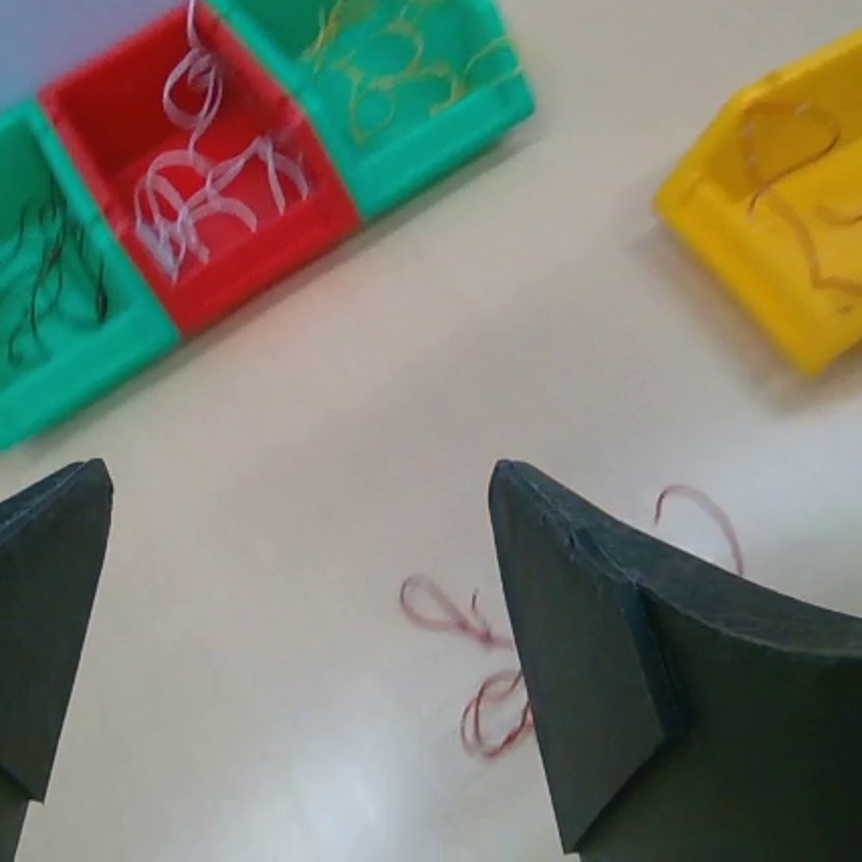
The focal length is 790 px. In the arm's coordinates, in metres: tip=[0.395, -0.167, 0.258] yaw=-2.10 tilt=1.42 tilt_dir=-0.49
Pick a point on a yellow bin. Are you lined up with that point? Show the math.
Yellow bin: at (820, 194)
Where the gripper would land if lowered vertically: (453, 688)
Offset right in the picture ≈ 0.214 m
Offset up in the picture ≈ 0.233 m
Picture right, in the arm's axes = (cos(yaw), sin(yaw)) = (cos(-2.10), sin(-2.10)) = (-0.505, -0.863)
Picture up, in the arm's axes = (-sin(yaw), cos(yaw)) = (0.863, -0.505)
Move = offset right × picture right + offset up × picture up = 0.214 × (-0.505, -0.863) + 0.233 × (0.863, -0.505) = (0.093, -0.302) m
Target = tip + move = (0.395, -0.167) + (0.093, -0.302) = (0.488, -0.469) m
Distance to move = √(0.093² + (-0.302)²) = 0.316 m
Lined up (within 0.02 m)? 0.316 ≥ 0.02, so no
